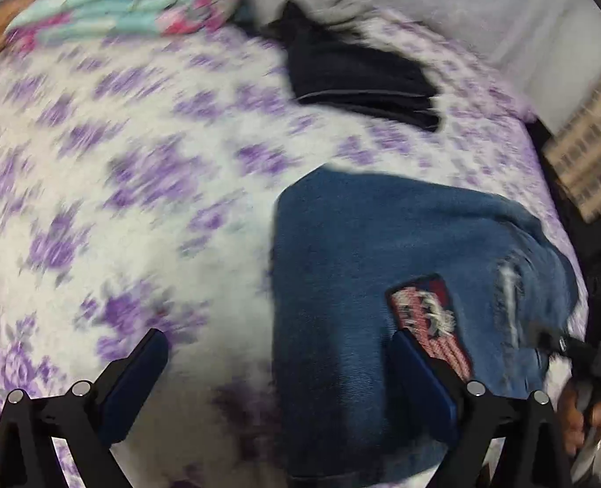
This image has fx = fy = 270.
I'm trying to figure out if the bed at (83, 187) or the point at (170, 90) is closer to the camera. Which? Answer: bed at (83, 187)
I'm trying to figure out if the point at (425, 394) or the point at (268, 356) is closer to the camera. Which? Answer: point at (425, 394)
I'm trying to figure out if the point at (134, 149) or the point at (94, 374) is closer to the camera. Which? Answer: point at (94, 374)
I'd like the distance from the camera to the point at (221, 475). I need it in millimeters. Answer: 95
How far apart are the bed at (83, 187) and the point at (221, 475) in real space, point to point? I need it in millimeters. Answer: 195
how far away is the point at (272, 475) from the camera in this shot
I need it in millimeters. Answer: 105
